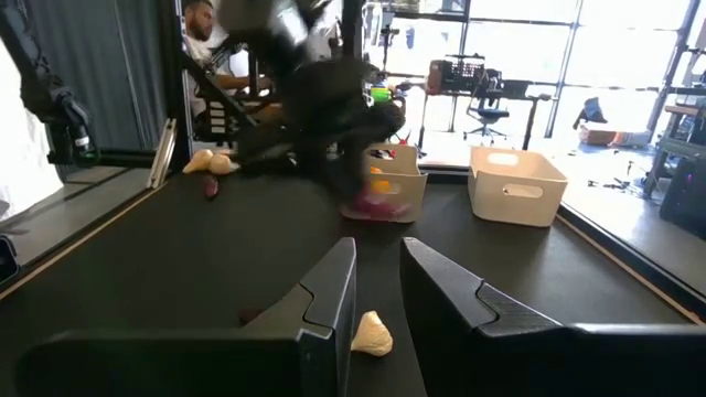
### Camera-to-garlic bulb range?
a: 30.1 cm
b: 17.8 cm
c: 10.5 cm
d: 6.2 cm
a

